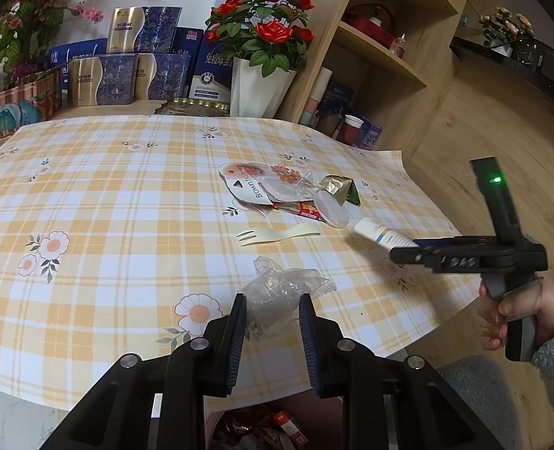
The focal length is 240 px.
Q: I'd like the distance from the camera to the checked tablecloth at 119,222.
[A] 217 millimeters
[B] 349 millimeters
A: [A]
Q: In this picture, how far from the camera is the red wrapper at 304,209?
[A] 155 millimeters
[B] 328 millimeters
[C] 74 millimeters
A: [B]
Q: Estimate the distance that separates the red wrapper at 304,209 and the surface at 205,74.
[A] 1206 millimeters
[B] 2204 millimeters
[C] 361 millimeters
[D] 660 millimeters
A: [D]
Q: Tell me if the surface at 119,343 is beyond 90 millimeters from the camera.
[A] No
[B] Yes
A: [B]
Q: Is the pale plastic fork at 277,235 nearer to the point the photo was taken from than the wooden shelf at 381,60?
[A] No
[B] Yes
A: [B]
Q: Depth-wise, which is further back, the surface at 323,344 or the surface at 205,74?
[A] the surface at 323,344
[B] the surface at 205,74
A: [B]
